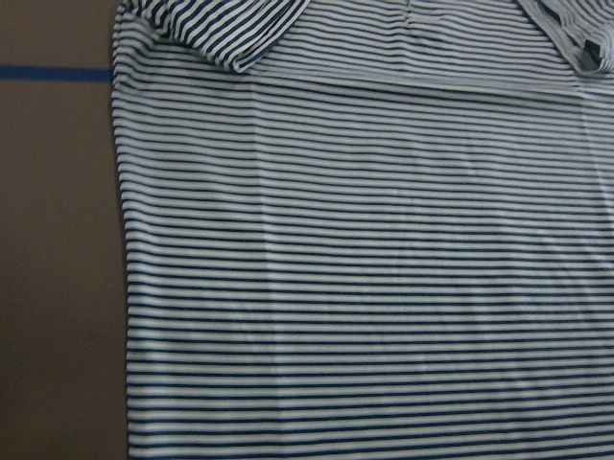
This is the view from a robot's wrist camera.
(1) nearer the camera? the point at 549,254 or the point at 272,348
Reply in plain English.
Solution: The point at 272,348 is the nearer one.
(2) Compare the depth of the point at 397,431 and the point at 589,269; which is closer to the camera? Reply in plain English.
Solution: The closer one is the point at 397,431.
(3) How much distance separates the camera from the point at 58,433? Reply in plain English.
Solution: Close to 23.2 cm.
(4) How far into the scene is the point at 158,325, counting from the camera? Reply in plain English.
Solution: Somewhere near 25.0 cm.
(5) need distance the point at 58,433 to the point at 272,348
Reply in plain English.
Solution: The distance is about 12.0 cm.
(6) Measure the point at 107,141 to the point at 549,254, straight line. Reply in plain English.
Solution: It's about 31.1 cm.
